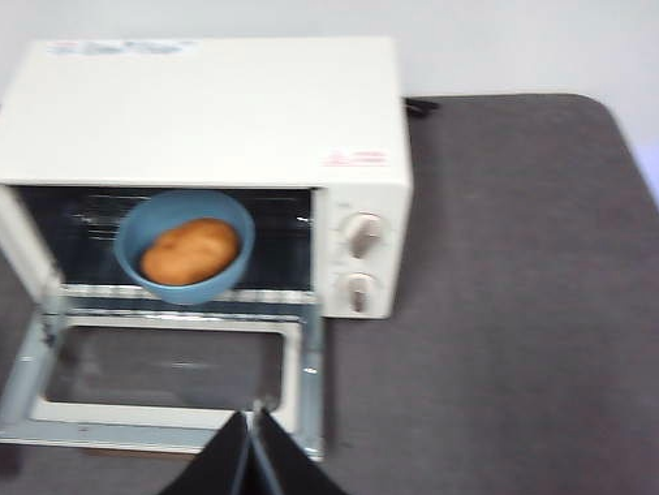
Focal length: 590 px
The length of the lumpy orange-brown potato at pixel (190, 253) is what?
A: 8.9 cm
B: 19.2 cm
A
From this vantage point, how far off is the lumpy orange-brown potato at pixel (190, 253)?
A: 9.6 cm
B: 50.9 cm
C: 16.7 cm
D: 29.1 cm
B
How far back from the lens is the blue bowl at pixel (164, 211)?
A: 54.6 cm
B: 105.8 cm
A
